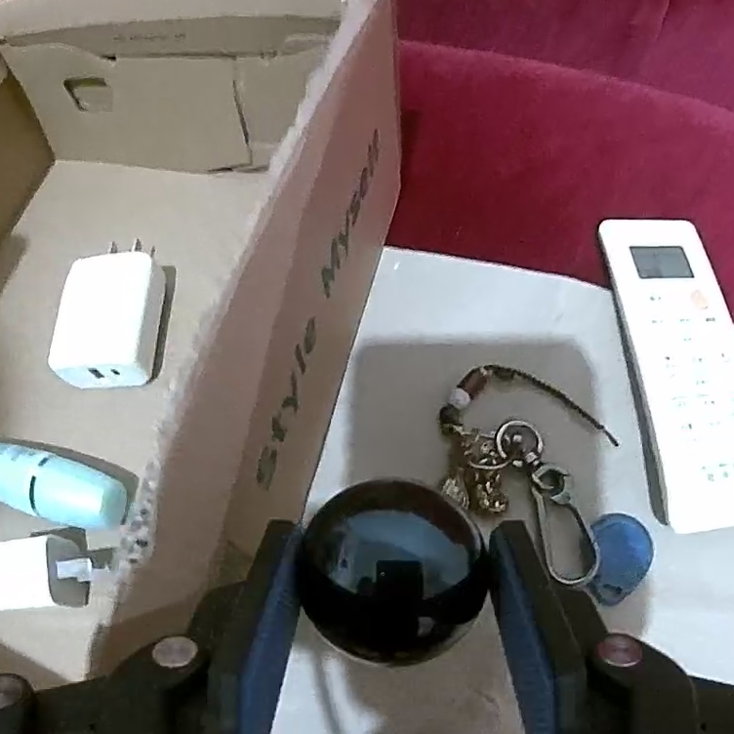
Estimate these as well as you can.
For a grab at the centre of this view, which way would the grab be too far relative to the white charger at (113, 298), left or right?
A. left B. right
B. right
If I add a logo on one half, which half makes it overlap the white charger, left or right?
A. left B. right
A. left
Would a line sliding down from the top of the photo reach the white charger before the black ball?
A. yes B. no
A. yes
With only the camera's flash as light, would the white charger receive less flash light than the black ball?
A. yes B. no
A. yes
